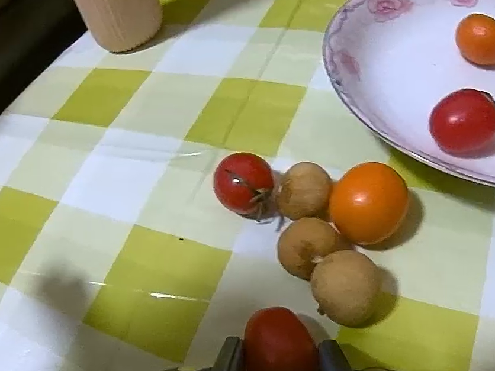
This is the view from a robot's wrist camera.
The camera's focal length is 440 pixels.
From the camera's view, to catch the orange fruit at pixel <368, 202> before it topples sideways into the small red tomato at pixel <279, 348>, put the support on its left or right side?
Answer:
Left
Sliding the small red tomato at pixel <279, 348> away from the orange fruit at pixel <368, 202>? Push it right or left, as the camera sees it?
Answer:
Left
